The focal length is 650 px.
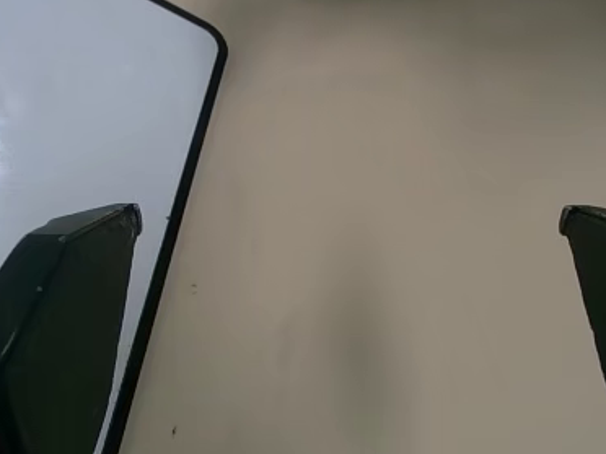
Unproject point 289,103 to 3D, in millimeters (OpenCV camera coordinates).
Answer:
(-6, -52, 265)

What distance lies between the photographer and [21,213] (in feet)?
0.635

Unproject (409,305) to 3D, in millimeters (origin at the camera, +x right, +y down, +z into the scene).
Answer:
(34, 25, 211)

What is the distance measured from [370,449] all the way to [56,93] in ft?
0.508

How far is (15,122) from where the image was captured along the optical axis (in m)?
0.206

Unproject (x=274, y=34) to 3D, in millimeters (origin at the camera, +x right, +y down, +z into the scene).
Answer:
(-13, -89, 291)

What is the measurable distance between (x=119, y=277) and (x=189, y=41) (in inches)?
7.76

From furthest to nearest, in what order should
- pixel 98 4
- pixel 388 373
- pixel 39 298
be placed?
pixel 98 4, pixel 388 373, pixel 39 298

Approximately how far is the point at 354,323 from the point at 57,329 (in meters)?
0.148

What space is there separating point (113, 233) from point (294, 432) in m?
0.120

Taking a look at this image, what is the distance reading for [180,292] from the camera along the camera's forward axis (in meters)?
0.222

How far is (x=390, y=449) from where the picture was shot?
18.6 centimetres

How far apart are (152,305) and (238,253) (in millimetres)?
36

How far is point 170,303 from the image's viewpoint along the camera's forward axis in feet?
0.720

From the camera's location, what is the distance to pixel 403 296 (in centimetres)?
21.3

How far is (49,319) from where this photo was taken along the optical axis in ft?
0.226

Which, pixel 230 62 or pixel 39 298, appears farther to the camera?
pixel 230 62

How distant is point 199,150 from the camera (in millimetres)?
248

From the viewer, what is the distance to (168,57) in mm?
259

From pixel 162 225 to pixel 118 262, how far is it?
12.7 centimetres

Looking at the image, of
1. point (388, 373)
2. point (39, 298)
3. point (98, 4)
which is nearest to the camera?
point (39, 298)

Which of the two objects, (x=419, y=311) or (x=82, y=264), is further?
(x=419, y=311)
